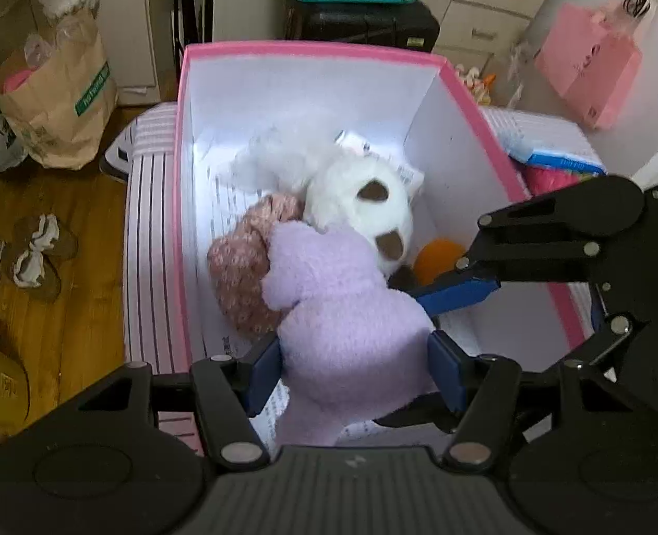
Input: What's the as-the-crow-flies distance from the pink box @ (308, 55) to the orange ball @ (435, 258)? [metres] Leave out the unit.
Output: 0.177
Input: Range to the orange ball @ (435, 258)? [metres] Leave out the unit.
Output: 0.278
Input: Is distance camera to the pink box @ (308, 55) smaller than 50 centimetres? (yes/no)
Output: Yes
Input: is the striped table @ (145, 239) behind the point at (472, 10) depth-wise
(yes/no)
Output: No
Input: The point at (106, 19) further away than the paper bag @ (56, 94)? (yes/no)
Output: Yes
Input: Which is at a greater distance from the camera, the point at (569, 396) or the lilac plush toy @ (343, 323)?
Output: lilac plush toy @ (343, 323)
